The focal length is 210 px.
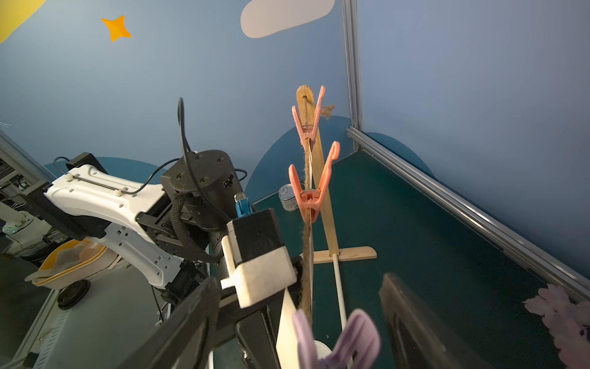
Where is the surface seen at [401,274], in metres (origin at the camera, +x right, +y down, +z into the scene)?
(0.274, 0.244, 0.531)

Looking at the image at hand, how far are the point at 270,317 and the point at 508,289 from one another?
58.8cm

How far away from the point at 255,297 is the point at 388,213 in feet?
2.124

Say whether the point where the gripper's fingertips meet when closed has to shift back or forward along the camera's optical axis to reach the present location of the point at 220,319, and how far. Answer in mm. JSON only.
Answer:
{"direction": "forward", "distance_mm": 77}

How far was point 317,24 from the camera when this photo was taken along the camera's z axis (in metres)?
0.653

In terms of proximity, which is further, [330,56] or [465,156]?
[330,56]

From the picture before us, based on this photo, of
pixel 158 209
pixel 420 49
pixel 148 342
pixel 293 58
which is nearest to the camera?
pixel 148 342

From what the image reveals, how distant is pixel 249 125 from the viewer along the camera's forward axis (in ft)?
2.376

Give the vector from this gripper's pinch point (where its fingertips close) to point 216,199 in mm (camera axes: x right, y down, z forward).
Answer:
(-84, -25, 121)

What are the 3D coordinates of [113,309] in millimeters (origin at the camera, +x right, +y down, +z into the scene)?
(-575, 400, 649)

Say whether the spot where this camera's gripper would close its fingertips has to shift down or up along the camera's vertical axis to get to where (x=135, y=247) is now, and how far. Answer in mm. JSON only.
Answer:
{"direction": "down", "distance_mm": 97}

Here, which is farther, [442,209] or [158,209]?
[442,209]

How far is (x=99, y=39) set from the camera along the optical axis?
0.492 meters

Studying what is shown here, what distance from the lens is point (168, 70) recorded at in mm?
569

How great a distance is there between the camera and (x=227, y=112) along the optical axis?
67.7cm

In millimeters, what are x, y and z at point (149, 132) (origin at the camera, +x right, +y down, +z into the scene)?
(-443, -115, 622)

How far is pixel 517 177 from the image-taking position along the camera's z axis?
426 millimetres

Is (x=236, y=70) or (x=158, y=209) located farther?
(x=236, y=70)

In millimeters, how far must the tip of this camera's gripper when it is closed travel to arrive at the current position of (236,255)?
42

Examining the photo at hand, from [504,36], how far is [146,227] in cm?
64.5

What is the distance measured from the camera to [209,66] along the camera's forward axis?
60.1 centimetres

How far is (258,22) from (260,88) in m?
0.166

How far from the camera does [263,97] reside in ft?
2.286

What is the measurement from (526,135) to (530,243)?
210 mm

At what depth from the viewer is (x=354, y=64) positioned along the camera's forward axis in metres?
0.738

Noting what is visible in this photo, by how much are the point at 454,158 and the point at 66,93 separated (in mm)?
1004

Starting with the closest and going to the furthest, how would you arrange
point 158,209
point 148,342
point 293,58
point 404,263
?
point 148,342, point 158,209, point 404,263, point 293,58
